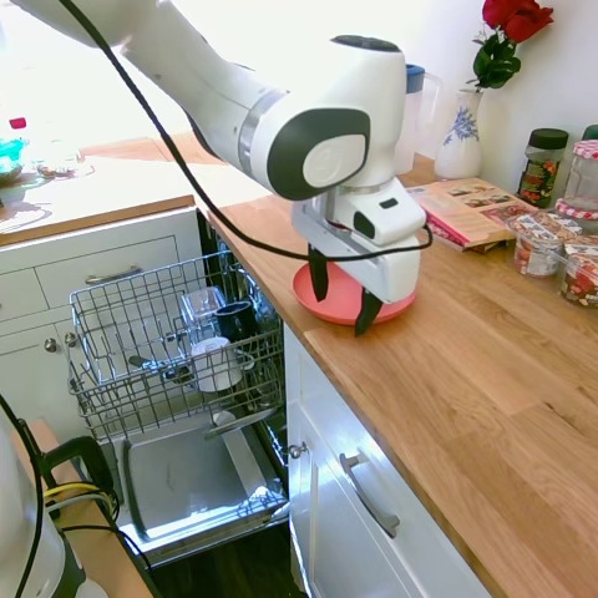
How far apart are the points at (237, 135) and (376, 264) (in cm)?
20.6
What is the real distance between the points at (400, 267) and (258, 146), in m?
0.199
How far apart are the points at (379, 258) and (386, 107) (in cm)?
15.4
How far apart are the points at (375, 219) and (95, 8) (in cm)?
31.4
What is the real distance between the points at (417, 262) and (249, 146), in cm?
22.1
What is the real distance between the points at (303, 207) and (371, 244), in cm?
14.2
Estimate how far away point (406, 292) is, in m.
0.533
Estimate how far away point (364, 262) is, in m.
0.550
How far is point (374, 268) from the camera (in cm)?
53.8
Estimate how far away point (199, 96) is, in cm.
46.5
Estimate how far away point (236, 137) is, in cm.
45.0
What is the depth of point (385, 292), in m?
0.534
